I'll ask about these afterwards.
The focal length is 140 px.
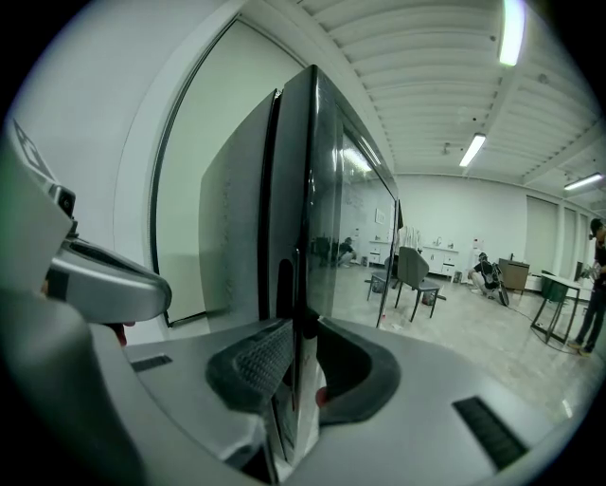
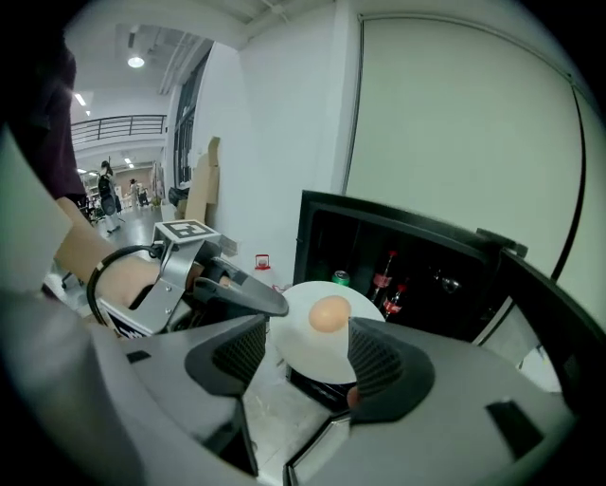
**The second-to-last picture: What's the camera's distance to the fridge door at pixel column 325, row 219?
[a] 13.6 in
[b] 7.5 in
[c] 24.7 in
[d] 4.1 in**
d

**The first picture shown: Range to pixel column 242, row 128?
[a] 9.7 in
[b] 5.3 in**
b

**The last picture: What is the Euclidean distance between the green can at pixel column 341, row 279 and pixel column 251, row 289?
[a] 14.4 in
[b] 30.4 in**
a

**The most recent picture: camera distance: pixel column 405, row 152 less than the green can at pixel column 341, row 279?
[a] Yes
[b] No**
b

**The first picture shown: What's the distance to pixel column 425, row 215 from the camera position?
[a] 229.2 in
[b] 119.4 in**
b

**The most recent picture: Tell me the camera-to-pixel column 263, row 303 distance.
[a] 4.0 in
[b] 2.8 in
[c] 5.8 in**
c

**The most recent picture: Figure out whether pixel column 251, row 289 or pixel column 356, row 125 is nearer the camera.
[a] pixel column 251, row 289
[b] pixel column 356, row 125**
a

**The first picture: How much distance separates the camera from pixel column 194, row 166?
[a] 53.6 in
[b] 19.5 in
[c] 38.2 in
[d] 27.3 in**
b

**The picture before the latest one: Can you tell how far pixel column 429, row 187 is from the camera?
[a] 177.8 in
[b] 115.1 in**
b

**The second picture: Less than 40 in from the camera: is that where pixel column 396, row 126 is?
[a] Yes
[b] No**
a

